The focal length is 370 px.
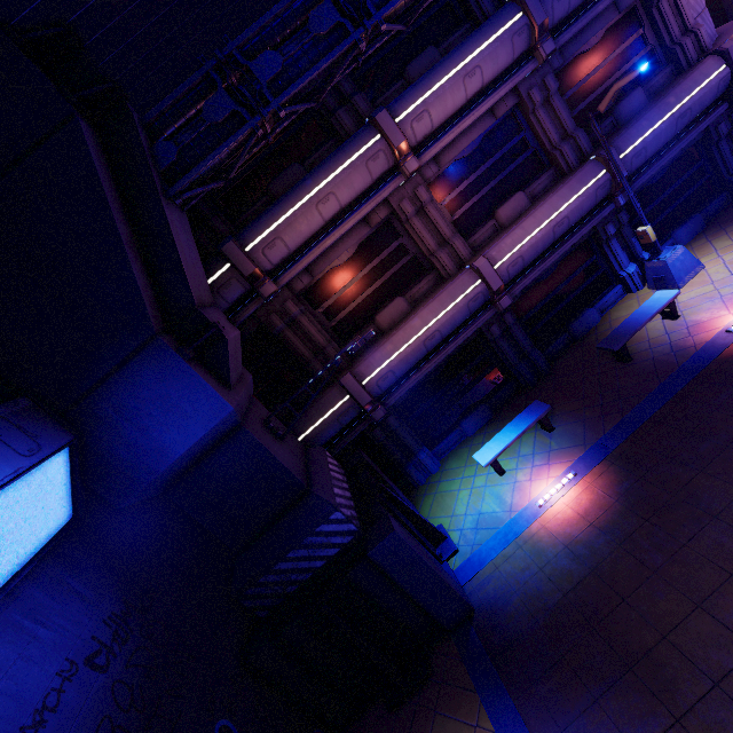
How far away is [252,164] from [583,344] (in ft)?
38.3

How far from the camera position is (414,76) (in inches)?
399

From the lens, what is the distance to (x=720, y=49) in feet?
35.3

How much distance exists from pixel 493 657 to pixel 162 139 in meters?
11.4

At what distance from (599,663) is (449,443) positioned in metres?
7.15

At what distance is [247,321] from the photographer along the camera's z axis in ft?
34.5

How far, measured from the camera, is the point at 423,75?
9.56 meters

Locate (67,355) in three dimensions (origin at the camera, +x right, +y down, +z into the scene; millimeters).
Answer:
(-4846, -176, 5930)

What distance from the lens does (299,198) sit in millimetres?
9320

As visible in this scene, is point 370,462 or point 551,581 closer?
point 551,581

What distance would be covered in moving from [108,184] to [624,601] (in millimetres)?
10882

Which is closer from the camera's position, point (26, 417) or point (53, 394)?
point (26, 417)

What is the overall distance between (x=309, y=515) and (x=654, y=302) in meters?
10.9

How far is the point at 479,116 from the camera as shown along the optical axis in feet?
33.8

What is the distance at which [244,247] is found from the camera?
30.5 feet

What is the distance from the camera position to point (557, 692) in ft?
19.3

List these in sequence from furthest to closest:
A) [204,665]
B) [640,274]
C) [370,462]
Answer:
1. [640,274]
2. [370,462]
3. [204,665]

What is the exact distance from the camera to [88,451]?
20.5 ft

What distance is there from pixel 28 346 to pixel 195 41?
23.8 ft

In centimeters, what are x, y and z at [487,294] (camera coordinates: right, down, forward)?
(357, -212, 1084)

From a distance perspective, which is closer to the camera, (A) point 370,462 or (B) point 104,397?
(B) point 104,397

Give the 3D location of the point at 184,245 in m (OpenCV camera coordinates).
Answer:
(-3.51, -2.34, 7.09)

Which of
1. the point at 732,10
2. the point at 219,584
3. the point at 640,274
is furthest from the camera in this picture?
the point at 732,10
